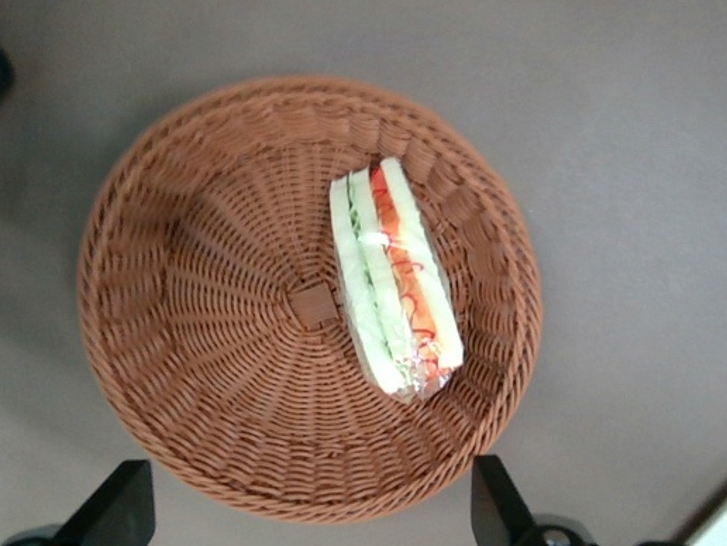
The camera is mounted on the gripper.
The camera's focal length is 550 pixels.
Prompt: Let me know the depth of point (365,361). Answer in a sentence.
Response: The depth is 28.5 cm.

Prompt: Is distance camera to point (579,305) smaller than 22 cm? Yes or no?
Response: no

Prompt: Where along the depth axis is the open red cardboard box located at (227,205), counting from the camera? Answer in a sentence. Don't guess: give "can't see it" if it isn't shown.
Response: can't see it

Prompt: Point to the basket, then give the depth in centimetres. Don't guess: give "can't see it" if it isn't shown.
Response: (210,306), 39.2 cm

